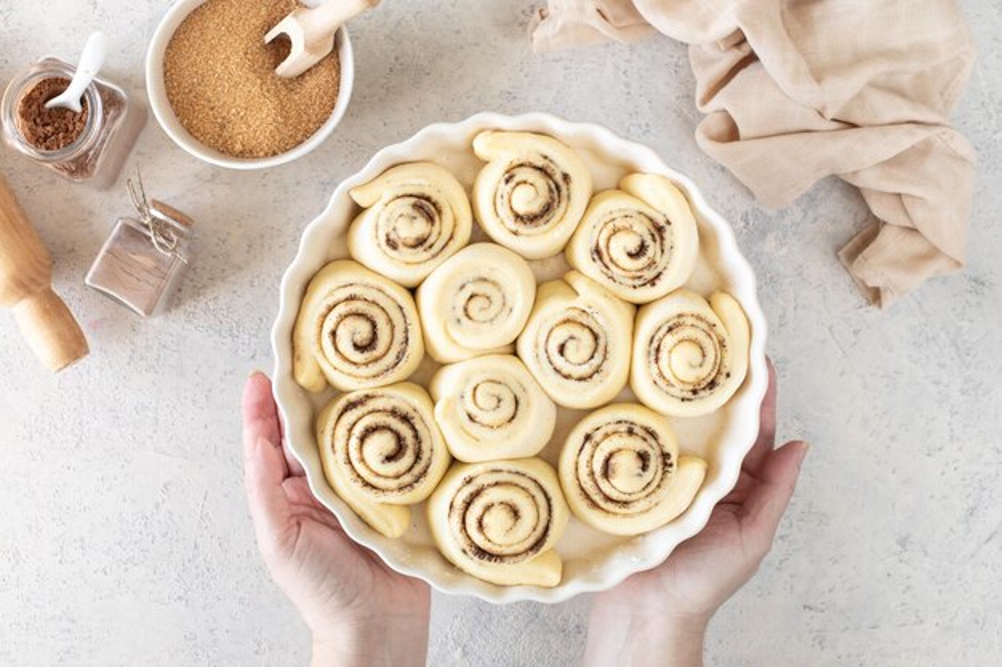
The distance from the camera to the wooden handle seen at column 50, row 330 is 95.5cm.
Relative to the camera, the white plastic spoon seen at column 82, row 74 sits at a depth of 91.8cm.
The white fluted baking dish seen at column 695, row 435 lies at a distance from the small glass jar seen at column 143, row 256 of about 35.9cm.
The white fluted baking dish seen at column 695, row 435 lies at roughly 87.9cm from the camera.
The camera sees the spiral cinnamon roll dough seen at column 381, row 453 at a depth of 84.0cm.
